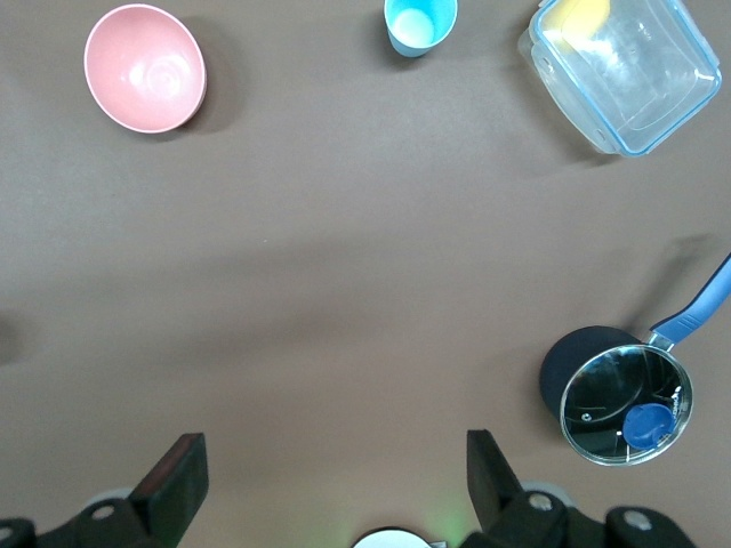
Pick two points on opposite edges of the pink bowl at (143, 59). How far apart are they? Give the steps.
Actual span ≈ 13.2 cm
Edges: (92, 94), (195, 42)
Span in pixels = sqrt((195 - 92)^2 + (94 - 42)^2) = 115 px
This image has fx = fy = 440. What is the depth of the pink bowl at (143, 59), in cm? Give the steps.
Distance from the camera = focal length * actual span / span in pixels = 440 * 13.2 / 115 = 50.5 cm
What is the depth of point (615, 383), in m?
0.582
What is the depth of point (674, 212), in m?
0.589
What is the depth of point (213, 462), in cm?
66.9
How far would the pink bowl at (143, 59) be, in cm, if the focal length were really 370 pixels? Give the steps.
Distance from the camera = focal length * actual span / span in pixels = 370 * 13.2 / 115 = 42.5 cm
